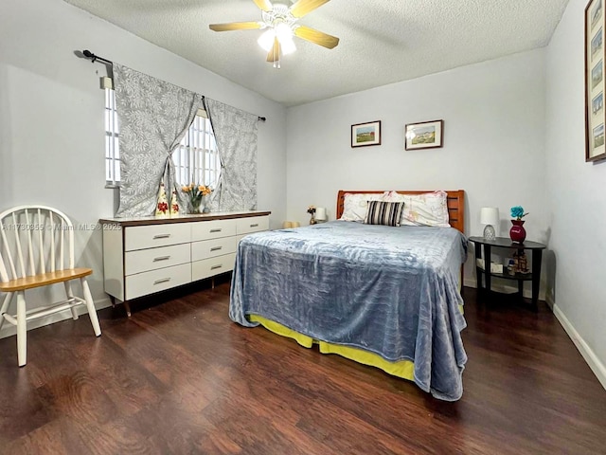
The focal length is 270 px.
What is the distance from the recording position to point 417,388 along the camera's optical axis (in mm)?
1502

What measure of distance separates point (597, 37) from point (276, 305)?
8.72 feet

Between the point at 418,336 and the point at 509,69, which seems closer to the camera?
the point at 418,336

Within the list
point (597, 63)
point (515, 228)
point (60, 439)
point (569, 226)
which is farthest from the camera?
point (515, 228)

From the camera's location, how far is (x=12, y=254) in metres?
2.08

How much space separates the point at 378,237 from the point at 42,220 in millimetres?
2725

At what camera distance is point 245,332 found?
2.15 meters

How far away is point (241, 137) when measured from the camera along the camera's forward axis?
3891mm

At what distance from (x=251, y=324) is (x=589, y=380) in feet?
7.05

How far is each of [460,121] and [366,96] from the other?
1.32m

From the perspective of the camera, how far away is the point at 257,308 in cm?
219

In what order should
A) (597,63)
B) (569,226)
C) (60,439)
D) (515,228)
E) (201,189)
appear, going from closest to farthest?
1. (60,439)
2. (597,63)
3. (569,226)
4. (515,228)
5. (201,189)

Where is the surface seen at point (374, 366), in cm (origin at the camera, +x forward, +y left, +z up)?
(168, -44, -85)

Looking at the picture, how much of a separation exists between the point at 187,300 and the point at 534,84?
4.28 metres

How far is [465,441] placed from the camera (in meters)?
1.16

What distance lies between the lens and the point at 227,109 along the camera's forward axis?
366cm

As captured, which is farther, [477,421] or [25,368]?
[25,368]

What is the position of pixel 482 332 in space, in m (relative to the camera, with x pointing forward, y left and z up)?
(2.14, -1.40, -0.82)

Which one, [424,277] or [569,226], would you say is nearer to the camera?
[424,277]

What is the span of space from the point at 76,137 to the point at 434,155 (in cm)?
379

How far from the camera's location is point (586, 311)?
1800mm

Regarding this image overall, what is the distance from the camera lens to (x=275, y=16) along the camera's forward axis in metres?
2.04

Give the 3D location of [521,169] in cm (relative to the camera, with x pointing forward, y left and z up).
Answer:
(296, -236, 63)
